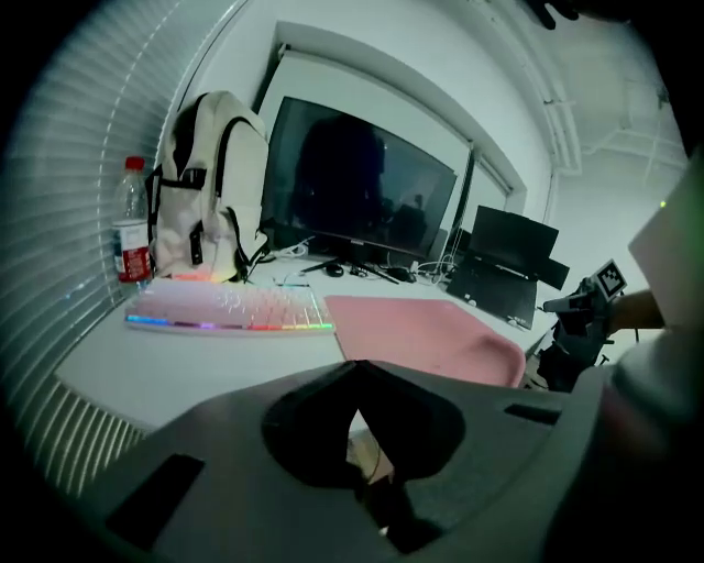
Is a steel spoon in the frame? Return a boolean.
false
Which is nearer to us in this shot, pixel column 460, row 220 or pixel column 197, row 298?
pixel column 197, row 298
